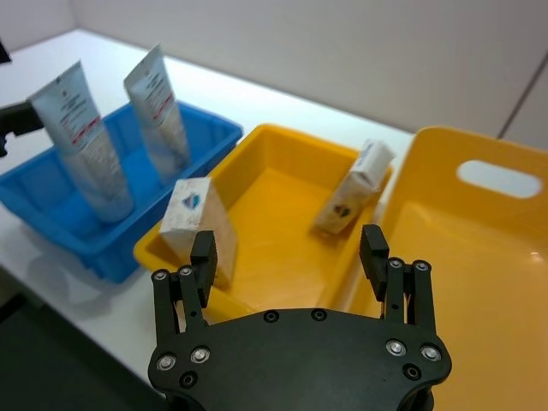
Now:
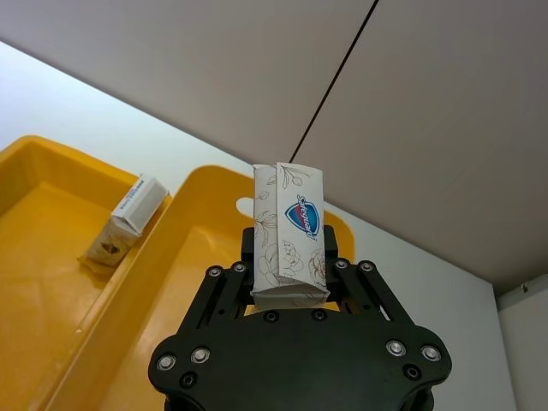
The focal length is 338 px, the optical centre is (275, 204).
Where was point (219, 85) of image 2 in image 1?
[417, 65]
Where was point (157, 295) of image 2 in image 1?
hidden
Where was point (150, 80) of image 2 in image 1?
[344, 77]
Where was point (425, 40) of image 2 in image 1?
out of view
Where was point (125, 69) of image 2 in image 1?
[321, 73]
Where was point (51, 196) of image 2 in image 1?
[276, 179]
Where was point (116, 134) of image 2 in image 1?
[317, 130]
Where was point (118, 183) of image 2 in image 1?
[338, 158]
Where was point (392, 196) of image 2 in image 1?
out of view
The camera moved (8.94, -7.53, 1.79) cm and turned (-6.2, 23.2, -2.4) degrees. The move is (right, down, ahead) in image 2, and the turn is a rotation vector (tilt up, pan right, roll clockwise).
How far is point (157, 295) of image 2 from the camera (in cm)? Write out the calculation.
Same point in image 1: hidden, so can't triangulate
Depth by eye ≈ 36.2 cm
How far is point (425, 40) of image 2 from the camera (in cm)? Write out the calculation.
Same point in image 1: out of view, so can't triangulate
Depth by eye ≈ 34.4 cm
